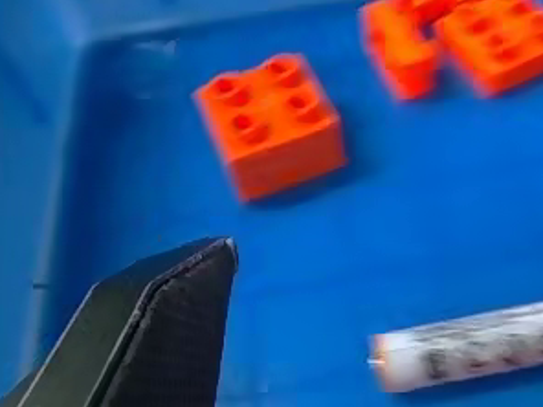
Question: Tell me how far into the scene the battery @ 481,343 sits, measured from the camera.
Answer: It's roughly 15.9 centimeters from the lens.

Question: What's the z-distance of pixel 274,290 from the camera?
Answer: The camera is 18.8 centimeters from pixel 274,290.

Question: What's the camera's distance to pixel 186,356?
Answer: It's about 8.3 centimeters away.

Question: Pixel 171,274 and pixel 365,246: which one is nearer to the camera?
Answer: Pixel 171,274, I think.

